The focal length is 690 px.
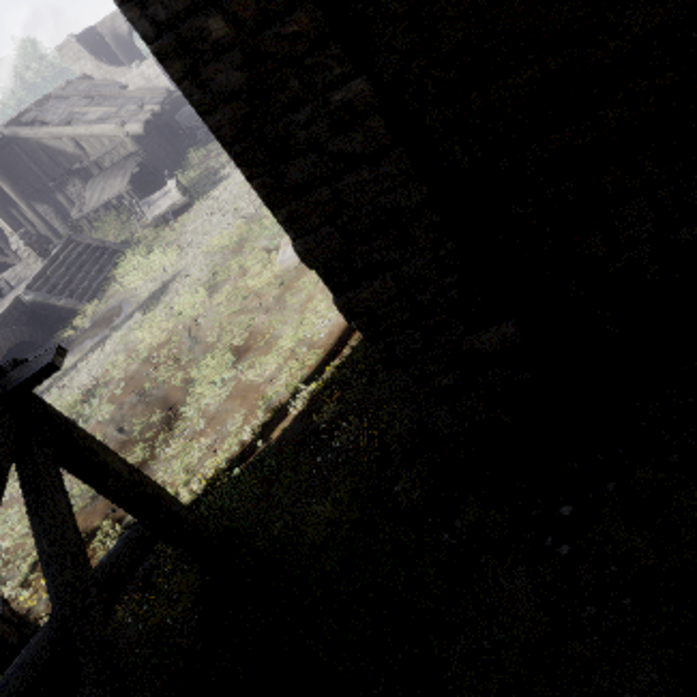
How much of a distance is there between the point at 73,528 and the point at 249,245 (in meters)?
12.9

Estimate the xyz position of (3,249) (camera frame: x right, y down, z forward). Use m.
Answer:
(-17.12, -5.13, 35.11)

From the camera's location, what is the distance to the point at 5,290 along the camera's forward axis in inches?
953

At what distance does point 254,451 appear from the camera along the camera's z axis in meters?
11.8

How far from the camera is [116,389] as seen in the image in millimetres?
16454

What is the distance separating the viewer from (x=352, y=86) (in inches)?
202

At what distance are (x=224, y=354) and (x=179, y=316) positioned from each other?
234 cm

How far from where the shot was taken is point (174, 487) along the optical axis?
12418 mm

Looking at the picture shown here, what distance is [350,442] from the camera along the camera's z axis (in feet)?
33.0

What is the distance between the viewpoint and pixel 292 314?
15.0 metres

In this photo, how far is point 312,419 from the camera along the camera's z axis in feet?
37.1

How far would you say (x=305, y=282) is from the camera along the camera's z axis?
15144mm

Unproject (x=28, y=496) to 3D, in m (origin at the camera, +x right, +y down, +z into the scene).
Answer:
(-2.85, 1.27, 6.68)

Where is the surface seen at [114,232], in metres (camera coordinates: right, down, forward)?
(-9.67, -4.97, 28.89)
